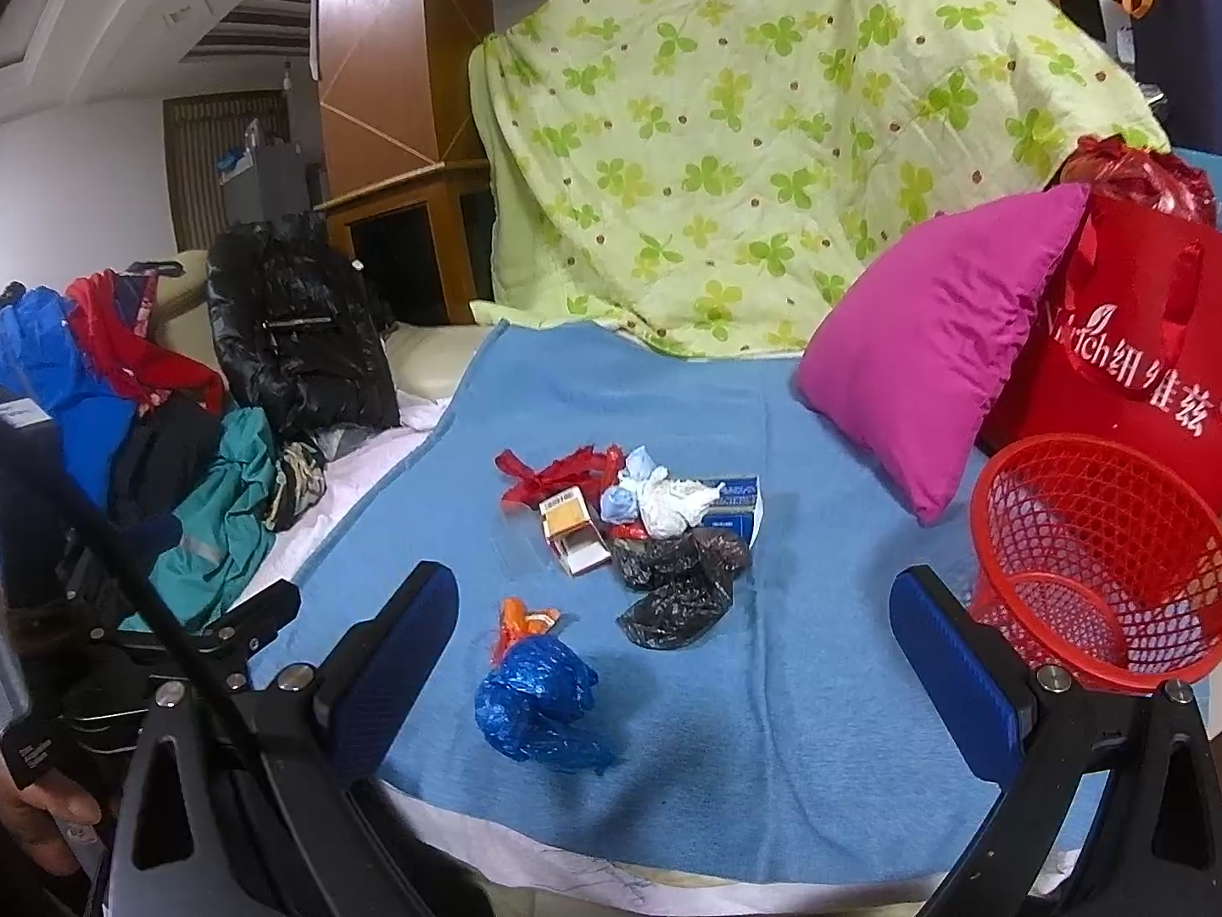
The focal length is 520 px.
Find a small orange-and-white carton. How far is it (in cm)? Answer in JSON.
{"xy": [573, 532], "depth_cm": 47.9}
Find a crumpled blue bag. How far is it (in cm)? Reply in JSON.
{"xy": [539, 697], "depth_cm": 30.1}
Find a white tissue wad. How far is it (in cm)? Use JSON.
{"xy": [675, 498], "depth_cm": 45.7}
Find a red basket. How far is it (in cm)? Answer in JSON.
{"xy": [1103, 578], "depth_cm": 33.6}
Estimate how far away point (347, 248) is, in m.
1.124
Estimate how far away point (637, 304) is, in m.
1.060
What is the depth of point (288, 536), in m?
0.564
